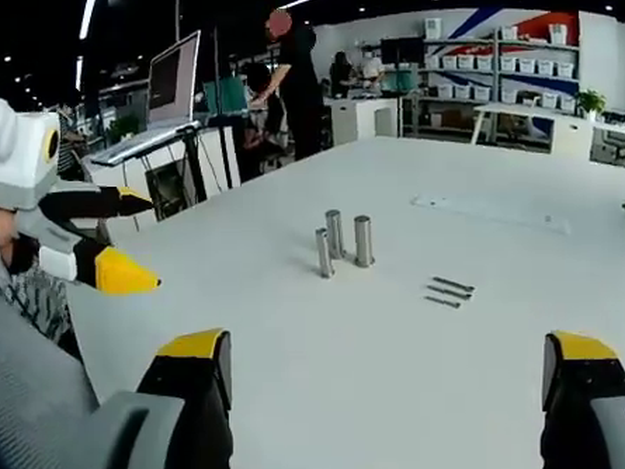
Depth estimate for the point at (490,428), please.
6.2in or so.
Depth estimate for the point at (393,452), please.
6.5in or so.
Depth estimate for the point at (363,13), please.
190.3in or so.
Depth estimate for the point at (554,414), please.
3.0in or so.
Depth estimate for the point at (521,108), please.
105.9in or so.
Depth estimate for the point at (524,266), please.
12.4in or so.
